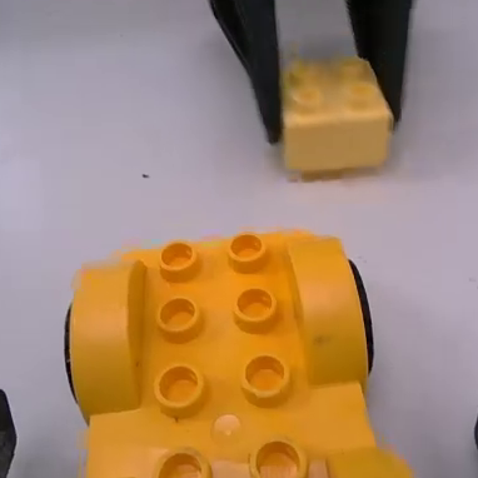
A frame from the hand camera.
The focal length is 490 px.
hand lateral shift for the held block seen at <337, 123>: Right: 2.8 centimeters.
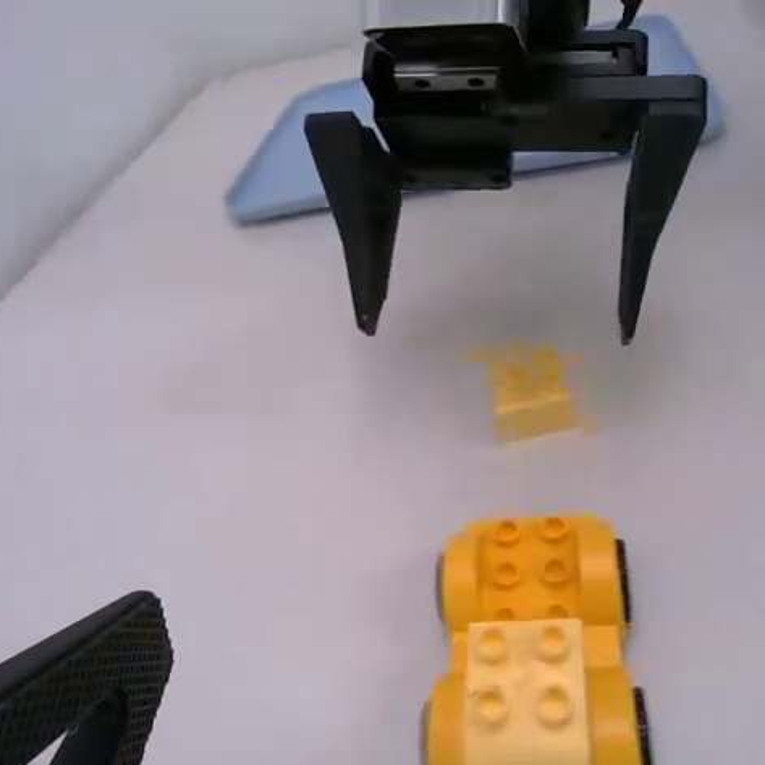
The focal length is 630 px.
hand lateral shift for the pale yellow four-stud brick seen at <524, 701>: Right: 1.4 centimeters.
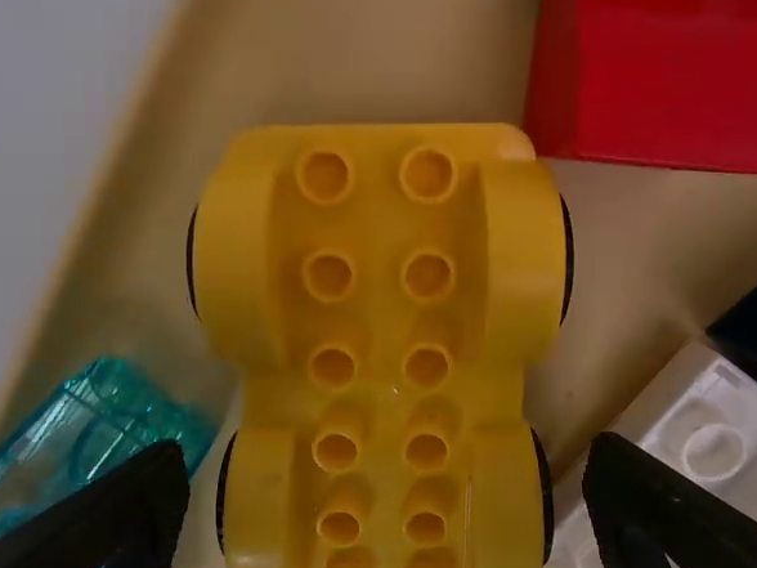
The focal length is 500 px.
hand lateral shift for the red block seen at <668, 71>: Right: 4.1 centimeters.
